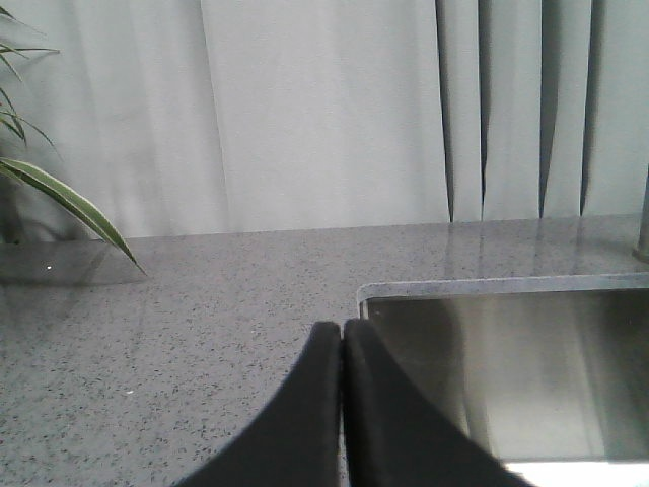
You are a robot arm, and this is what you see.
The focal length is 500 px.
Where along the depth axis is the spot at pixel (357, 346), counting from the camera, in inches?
around 3.7 inches
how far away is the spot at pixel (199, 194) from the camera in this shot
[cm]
around 63.2 centimeters
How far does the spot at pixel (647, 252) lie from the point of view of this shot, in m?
around 0.478 meters
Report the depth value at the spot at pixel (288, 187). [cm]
around 62.1 centimeters
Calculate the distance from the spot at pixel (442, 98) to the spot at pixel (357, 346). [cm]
around 53.9 centimeters
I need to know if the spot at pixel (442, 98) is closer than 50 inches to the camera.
yes
